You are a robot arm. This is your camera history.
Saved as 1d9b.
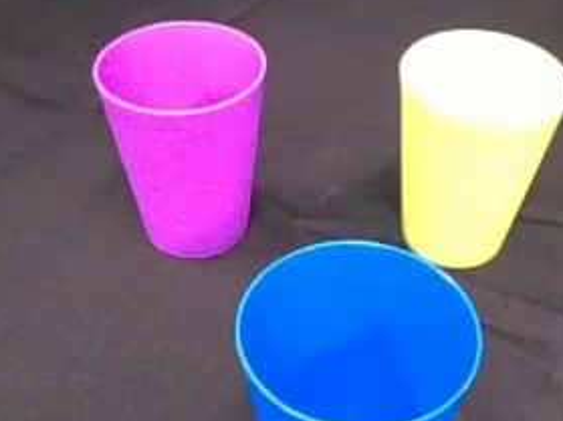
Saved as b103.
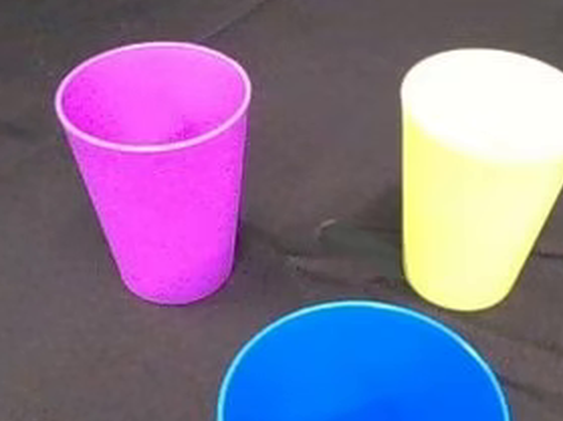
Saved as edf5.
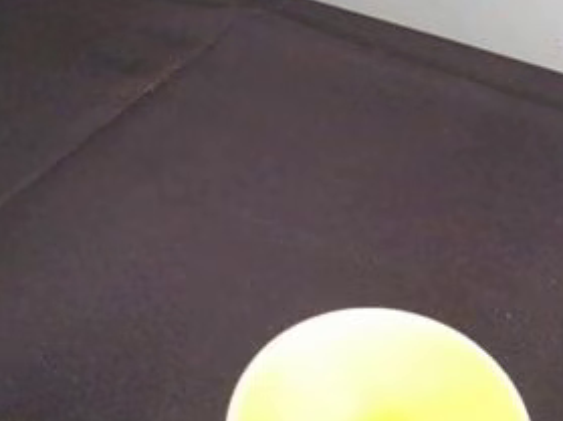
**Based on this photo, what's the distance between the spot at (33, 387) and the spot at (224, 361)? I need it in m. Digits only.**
0.063

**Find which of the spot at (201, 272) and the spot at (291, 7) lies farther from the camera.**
spot at (291, 7)

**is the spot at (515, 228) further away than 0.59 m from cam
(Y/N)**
N

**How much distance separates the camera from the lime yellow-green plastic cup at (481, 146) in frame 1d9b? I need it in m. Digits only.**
0.276

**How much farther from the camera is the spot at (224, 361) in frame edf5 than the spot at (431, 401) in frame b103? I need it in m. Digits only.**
0.072

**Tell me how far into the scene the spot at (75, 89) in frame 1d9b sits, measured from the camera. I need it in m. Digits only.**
0.432

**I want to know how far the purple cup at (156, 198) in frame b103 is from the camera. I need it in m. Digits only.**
0.256

